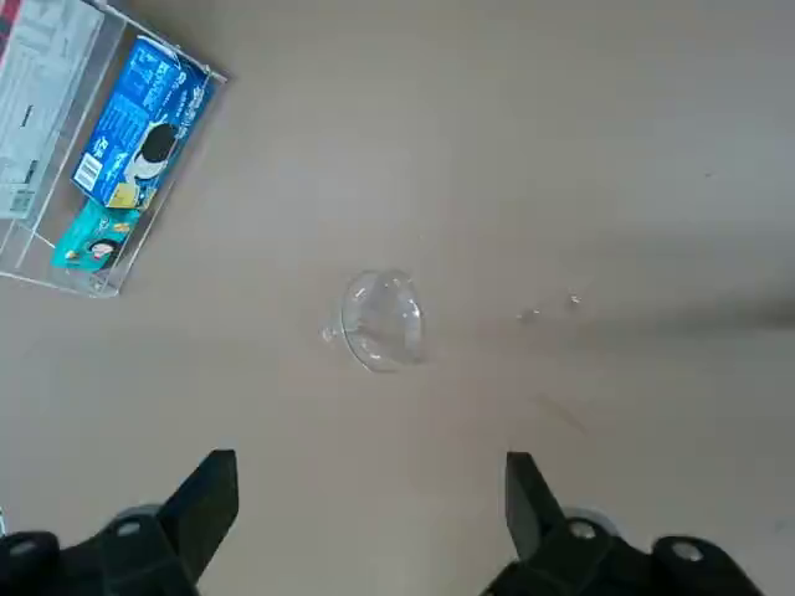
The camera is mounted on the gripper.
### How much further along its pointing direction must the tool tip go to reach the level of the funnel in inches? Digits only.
16.3

